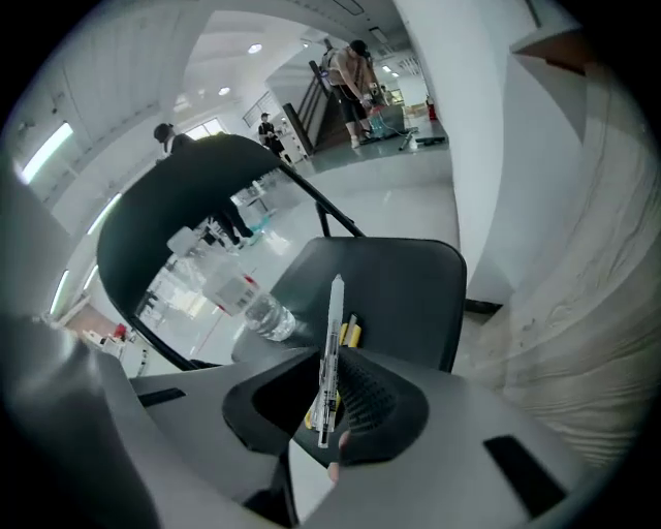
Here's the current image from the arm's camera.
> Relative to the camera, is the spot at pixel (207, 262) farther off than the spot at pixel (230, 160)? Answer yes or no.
no
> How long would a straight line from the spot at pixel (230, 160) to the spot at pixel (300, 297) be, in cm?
About 33.5 cm.
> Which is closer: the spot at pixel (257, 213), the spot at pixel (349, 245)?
That's the spot at pixel (349, 245).
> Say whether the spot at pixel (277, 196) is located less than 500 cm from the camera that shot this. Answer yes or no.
yes
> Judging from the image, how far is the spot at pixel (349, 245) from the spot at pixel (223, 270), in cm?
About 27.9 cm.
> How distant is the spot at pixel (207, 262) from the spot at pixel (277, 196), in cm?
Close to 243.9 cm.
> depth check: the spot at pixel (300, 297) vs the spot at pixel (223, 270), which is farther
The spot at pixel (300, 297), it's more distant.
